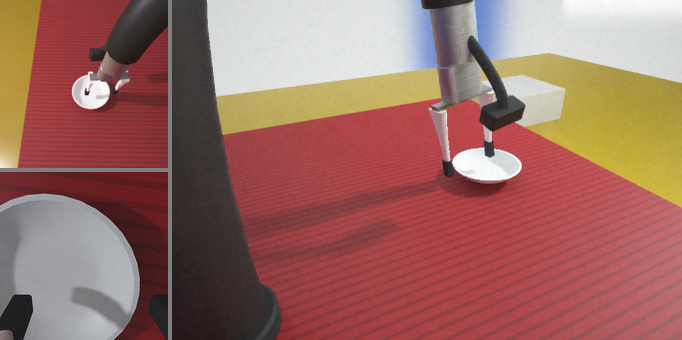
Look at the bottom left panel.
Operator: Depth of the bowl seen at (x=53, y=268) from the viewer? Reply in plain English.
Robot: Roughly 114 mm.
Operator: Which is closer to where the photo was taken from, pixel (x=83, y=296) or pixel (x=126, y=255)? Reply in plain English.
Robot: Looks like pixel (x=126, y=255).
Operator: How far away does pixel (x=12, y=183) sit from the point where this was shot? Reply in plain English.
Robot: Approximately 104 mm.
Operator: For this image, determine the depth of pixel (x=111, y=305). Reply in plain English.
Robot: About 111 mm from the camera.
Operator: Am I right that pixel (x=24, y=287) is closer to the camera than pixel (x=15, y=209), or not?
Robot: nope
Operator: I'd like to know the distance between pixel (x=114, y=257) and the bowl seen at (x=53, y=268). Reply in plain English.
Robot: roughly 41 mm
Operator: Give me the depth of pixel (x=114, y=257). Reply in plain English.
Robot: Estimated at 101 mm.
